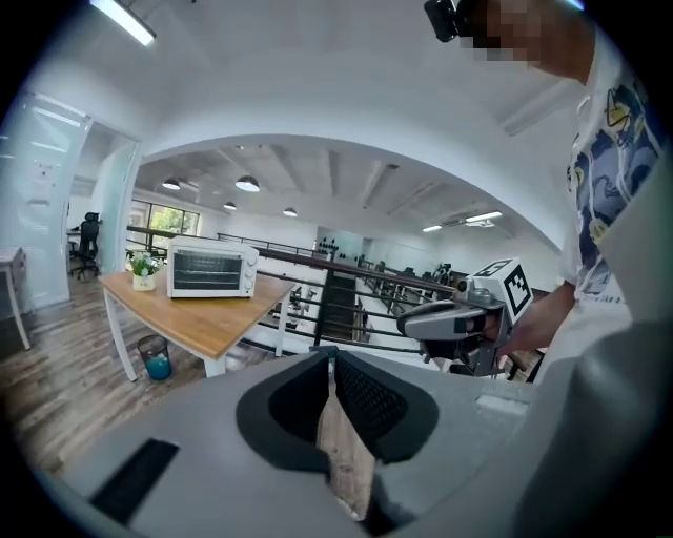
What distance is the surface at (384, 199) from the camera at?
5.13 m
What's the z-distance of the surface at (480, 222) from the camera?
3.40 m
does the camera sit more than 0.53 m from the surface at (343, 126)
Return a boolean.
True
